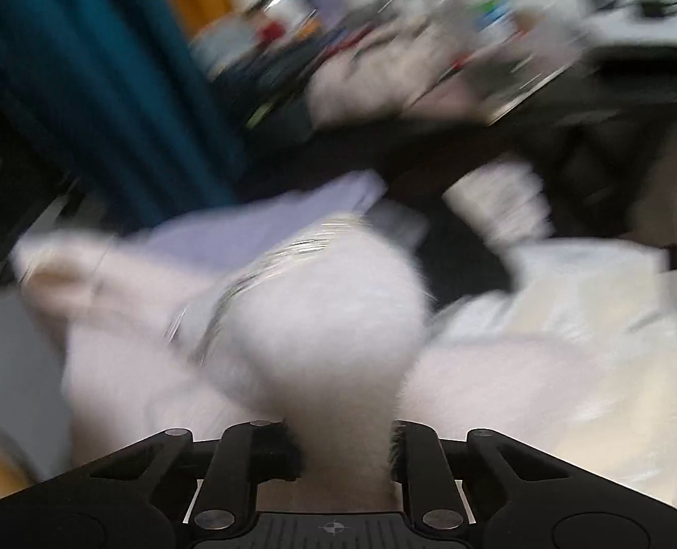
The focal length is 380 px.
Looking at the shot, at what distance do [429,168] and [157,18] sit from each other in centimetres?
48.5

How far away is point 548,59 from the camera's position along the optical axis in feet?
1.339

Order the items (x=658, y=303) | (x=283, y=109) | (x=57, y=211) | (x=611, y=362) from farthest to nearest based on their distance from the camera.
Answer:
(x=57, y=211), (x=283, y=109), (x=658, y=303), (x=611, y=362)

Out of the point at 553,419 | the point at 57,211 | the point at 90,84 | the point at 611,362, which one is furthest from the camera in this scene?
the point at 57,211

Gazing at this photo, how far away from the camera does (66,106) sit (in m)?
0.445

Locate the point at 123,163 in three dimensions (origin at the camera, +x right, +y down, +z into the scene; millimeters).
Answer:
(-338, -186, 541)

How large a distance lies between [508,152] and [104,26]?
613 millimetres

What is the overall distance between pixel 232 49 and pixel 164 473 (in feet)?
2.652

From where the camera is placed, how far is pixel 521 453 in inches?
2.94

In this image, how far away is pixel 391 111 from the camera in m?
0.516

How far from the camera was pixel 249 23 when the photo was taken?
0.715 m

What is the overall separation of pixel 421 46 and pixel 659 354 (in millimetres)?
487

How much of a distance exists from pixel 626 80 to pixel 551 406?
0.396 meters

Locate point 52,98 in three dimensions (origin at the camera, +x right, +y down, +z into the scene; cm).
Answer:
(-42.1, -28.0, 42.7)

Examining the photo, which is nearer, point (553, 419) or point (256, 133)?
point (553, 419)

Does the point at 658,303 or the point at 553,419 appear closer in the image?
the point at 553,419

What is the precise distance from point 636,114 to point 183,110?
2.073ft

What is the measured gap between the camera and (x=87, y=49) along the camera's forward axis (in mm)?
412

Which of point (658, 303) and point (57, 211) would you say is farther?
point (57, 211)

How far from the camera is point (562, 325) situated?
0.264 m

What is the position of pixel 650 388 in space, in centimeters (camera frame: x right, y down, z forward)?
(22.0, 7.2, 20.1)

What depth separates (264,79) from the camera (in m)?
0.580

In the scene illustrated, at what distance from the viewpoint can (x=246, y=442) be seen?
3.23 inches
